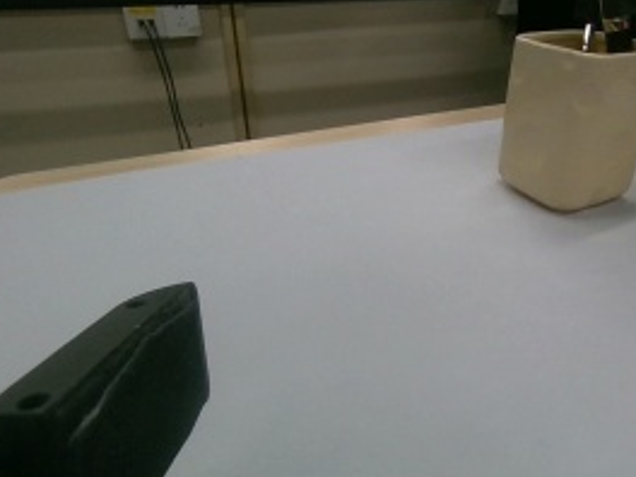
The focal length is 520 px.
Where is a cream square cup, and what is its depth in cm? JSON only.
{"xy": [579, 104], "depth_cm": 32.2}
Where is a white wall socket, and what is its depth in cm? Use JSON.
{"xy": [174, 20], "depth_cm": 126.9}
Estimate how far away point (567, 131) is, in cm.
33.4
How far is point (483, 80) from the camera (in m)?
1.895
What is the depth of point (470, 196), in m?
0.387
